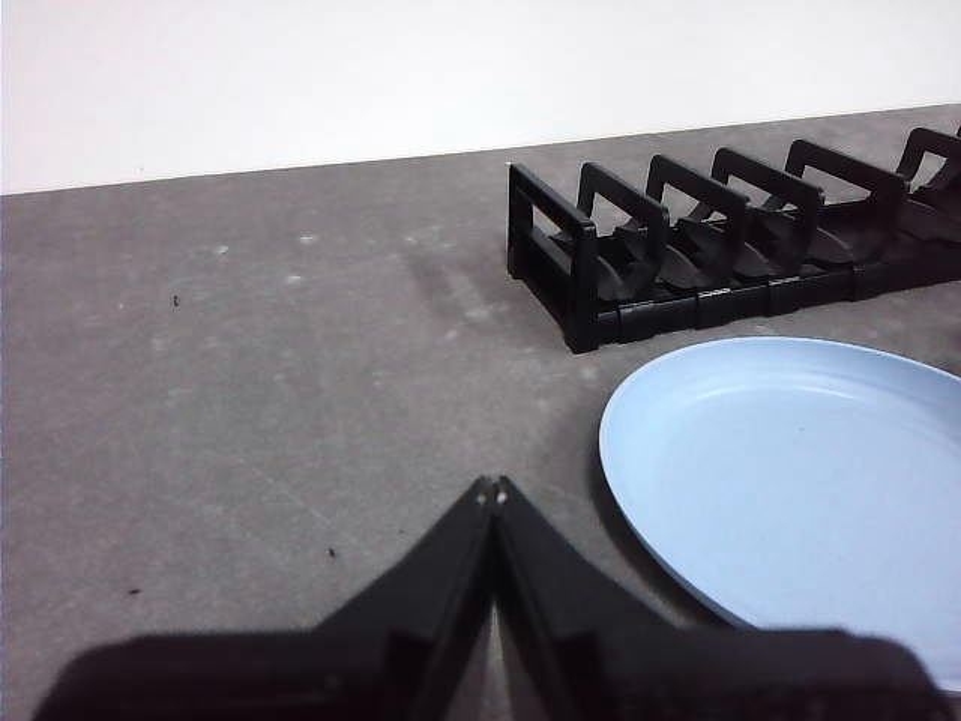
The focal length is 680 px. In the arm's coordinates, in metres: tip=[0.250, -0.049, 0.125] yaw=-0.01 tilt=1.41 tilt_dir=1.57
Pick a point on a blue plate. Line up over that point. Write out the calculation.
Blue plate: pixel (783, 469)
Spot straight below the gripper: below the image
Offset right in the image ~ 0.130 m
Offset up in the image ~ 0.141 m
Image right, in the arm's axes = (cos(yaw), sin(yaw)) = (cos(-0.01), sin(-0.01)) = (1.000, -0.010)
Image up, in the arm's axes = (-sin(yaw), cos(yaw)) = (0.010, 1.000)
Move = offset right * image right + offset up * image up = 0.130 * (1.000, -0.010) + 0.141 * (0.010, 1.000) = (0.131, 0.140) m
Goal = tip + move = (0.250, -0.049) + (0.131, 0.140) = (0.381, 0.091) m
Distance to move = sqrt(0.131**2 + 0.140**2) = 0.192 m
Already lined up (within 0.02 m)? 0.192 >= 0.02, so no
